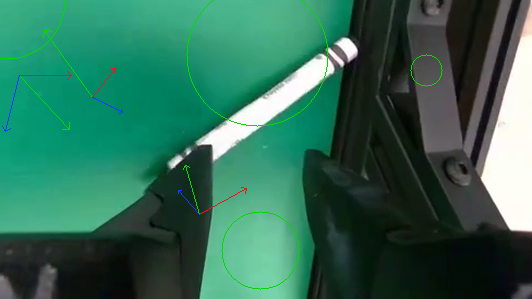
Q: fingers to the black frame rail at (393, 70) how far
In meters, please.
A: Approximately 0.057 m
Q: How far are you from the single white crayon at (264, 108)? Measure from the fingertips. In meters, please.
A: Approximately 0.020 m
